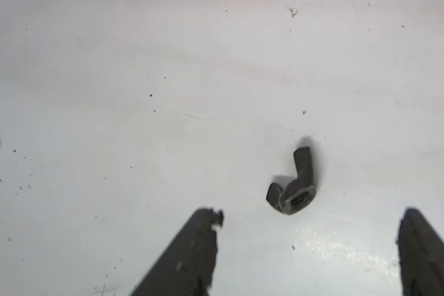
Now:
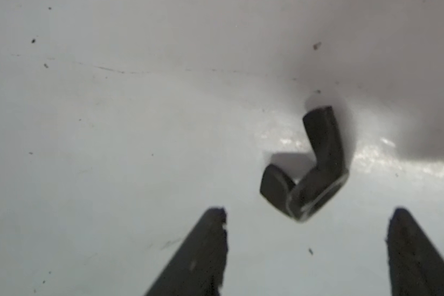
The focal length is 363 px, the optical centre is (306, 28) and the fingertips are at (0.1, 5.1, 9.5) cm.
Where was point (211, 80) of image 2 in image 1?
[246, 126]
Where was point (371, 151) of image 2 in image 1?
[329, 176]
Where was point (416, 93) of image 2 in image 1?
[353, 142]
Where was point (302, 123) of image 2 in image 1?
[292, 156]
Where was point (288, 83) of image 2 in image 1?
[287, 132]
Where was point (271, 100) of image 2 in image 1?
[278, 141]
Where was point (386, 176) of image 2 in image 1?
[337, 192]
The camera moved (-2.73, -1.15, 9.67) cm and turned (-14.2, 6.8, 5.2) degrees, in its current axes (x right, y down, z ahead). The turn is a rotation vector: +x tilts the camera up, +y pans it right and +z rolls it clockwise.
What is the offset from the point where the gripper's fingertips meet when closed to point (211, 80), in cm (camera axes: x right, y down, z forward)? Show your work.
Same point in image 1: (246, 126)
Lens distortion: small, but non-square pixels can throw off triangulation
Estimated depth ≈ 12.3 cm
Right of the camera ≈ -3.2 cm
Down from the camera ≈ 1.6 cm
From the fingertips = (right, down, depth) - fingertips = (-3.2, 1.6, 12.3) - (0.1, 5.1, 9.5) = (-3.3, -3.5, 2.8) cm
Between the fingers? no
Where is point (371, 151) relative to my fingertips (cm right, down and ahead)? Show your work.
Same point in image 1: (329, 176)
Lens distortion: small
With the camera's turn undone = (329, 176) rotated by (14.2, -6.8, -5.2) degrees = (294, 78)
Shift in x = 294 - 371 = -77 px
Pixels from centre = 294 - 306 = -12 px
Depth = (focal length * move right - pixels from centre * move ahead) / shift = (363 * (-2.73) - (-12) * 9.67) / (-77) = (-990.99 - (-116.04)) / (-77) = -874.95 / (-77) = 11.4 cm
Right of the camera ≈ 2.1 cm
Down from the camera ≈ 3.6 cm
From the fingertips = (right, down, depth) - fingertips = (2.1, 3.6, 11.4) - (0.1, 5.1, 9.5) = (2.0, -1.5, 1.9) cm
Between the fingers? no
